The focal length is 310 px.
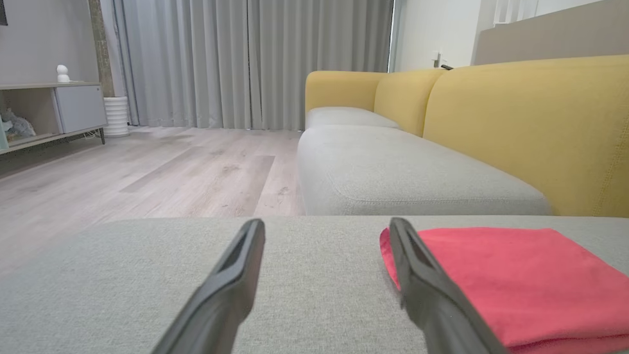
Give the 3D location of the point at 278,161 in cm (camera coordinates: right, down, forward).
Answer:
(-25.6, -11.2, 229.3)

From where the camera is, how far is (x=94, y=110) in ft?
8.215

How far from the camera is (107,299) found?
279 millimetres

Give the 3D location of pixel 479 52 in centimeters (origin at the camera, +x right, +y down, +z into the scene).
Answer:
(91.2, -68.9, 174.5)

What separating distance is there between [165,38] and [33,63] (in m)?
1.384

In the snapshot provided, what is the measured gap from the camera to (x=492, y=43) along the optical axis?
1.617 metres

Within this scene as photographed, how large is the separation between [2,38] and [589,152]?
3.127 meters

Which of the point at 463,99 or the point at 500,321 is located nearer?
the point at 500,321

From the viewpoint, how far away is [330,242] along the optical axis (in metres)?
0.383

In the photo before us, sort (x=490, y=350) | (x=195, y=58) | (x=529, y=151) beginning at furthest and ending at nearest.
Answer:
(x=195, y=58), (x=529, y=151), (x=490, y=350)

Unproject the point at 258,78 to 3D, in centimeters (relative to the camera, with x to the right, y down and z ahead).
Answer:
(-62.3, -109.5, 360.6)

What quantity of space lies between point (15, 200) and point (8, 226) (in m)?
0.325

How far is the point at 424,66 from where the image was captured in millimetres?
2518

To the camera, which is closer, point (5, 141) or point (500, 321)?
point (500, 321)

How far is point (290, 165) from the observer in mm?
2194

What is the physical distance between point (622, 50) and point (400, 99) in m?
1.206

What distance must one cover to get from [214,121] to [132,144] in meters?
1.119

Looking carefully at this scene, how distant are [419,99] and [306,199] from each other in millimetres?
1060

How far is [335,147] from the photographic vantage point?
42.75 inches

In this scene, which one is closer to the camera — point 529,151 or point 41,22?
point 529,151

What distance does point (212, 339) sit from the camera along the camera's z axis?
63mm

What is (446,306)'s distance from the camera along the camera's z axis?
65 millimetres

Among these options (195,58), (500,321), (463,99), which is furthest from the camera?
(195,58)
